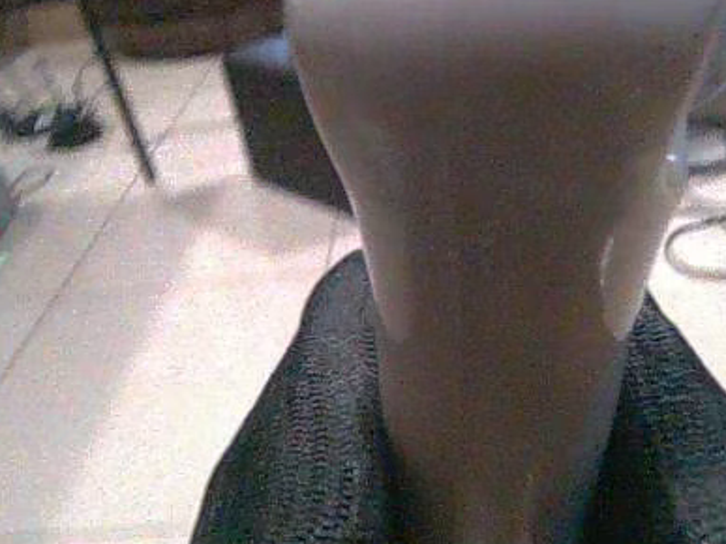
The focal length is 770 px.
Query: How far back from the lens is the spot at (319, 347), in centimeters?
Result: About 6.9 centimeters.
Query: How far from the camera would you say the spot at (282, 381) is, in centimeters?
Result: About 7.2 centimeters.
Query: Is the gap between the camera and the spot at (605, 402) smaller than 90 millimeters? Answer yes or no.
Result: Yes.
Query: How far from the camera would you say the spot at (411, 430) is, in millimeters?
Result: About 61 millimeters.
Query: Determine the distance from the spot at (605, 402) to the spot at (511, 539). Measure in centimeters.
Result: About 1.4 centimeters.
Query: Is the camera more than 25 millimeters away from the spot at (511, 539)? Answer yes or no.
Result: Yes.
